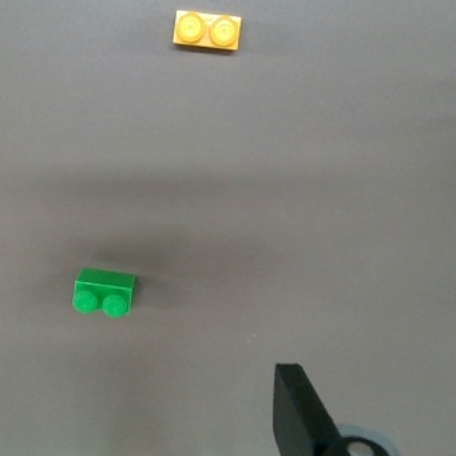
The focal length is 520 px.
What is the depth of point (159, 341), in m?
0.618
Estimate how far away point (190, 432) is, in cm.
64.6
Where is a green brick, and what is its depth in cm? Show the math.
Pixel: (106, 293)
Edges: (74, 288), (132, 298)
Apparent size = sqrt((132 - 74)^2 + (298 - 288)^2) = 59 px
Actual size: about 6.5 cm
Depth = focal length * actual size / apparent size = 520 * 6.5 / 59 = 57.3 cm
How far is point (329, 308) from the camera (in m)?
0.596
